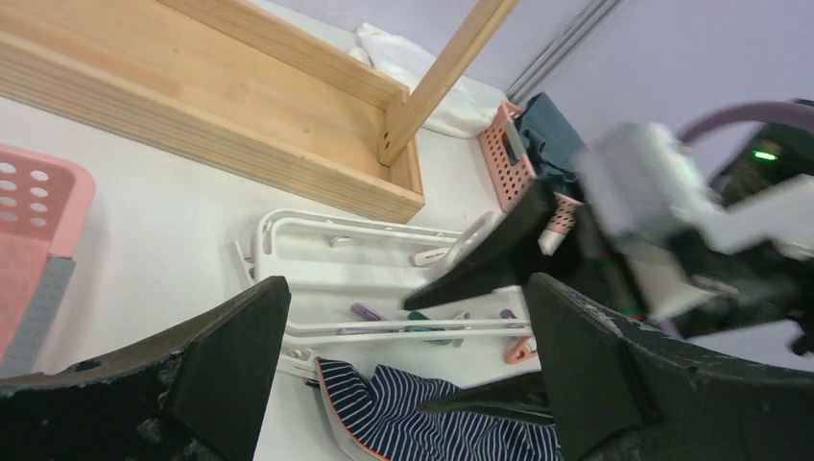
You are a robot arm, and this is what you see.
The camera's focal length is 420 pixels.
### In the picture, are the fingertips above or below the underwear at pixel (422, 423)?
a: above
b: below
a: above

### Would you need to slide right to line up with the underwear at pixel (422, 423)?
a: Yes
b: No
a: Yes

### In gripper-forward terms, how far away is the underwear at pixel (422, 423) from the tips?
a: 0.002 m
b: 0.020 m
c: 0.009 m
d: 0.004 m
b: 0.020 m

